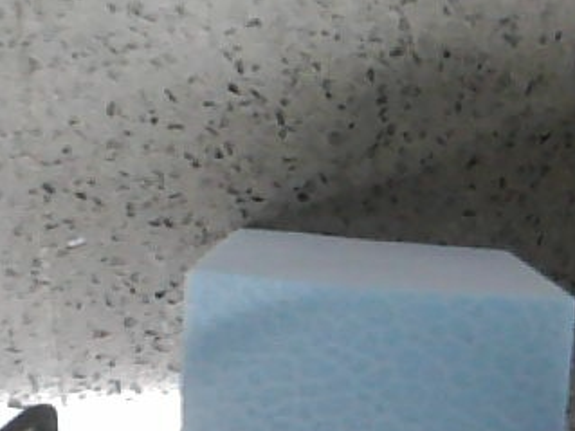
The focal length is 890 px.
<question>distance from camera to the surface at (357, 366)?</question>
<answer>~13.6 centimetres.</answer>
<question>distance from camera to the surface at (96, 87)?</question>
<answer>~19.6 centimetres.</answer>
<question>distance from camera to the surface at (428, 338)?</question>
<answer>~13.5 centimetres.</answer>
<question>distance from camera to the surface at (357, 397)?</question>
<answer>~13.6 centimetres.</answer>
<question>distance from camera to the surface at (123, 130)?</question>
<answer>~19.6 centimetres.</answer>
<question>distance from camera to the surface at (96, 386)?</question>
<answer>~20.0 centimetres.</answer>
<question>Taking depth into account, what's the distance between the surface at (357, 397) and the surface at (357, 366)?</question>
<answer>~0.5 centimetres.</answer>
